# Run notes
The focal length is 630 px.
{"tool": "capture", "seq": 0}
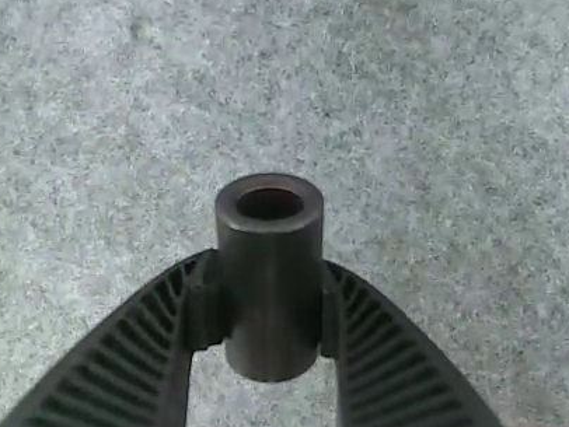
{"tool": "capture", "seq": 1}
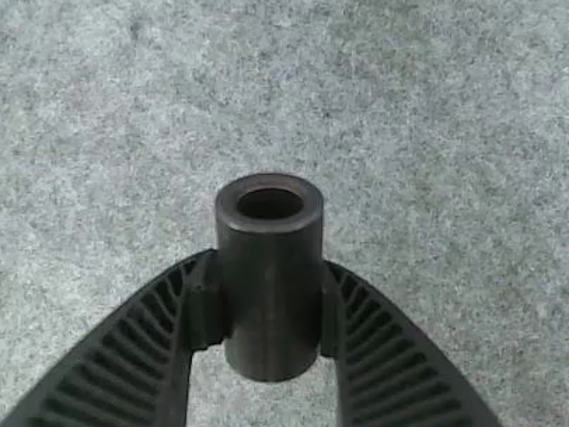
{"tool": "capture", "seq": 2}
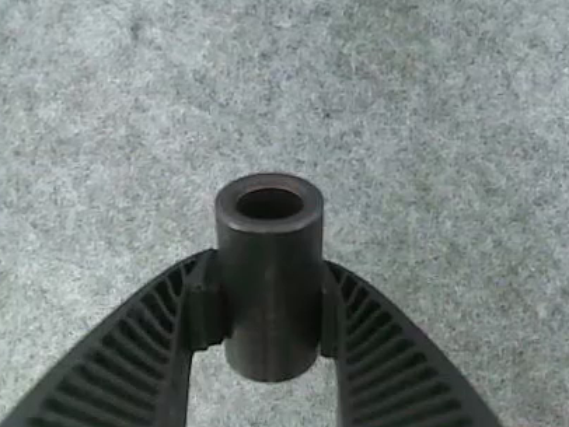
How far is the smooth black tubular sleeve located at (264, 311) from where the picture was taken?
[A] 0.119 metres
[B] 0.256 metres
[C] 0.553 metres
A
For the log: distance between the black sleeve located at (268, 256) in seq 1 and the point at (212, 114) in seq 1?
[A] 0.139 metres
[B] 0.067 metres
A
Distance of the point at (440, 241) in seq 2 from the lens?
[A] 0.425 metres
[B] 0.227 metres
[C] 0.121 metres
B
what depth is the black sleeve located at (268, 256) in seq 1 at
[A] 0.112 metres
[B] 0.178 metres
A
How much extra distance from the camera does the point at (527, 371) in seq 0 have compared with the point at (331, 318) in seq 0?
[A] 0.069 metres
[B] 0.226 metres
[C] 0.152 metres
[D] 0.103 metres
D
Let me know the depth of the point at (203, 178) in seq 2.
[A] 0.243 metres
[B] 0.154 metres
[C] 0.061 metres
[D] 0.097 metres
A
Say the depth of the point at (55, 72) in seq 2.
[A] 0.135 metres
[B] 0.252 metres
B
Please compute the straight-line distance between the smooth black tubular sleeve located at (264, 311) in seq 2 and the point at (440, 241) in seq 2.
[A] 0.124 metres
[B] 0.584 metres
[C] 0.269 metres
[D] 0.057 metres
A
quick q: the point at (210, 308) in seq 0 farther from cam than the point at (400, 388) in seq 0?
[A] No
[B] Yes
B
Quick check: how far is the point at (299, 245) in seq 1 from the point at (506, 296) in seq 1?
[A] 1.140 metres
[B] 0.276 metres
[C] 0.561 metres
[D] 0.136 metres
D
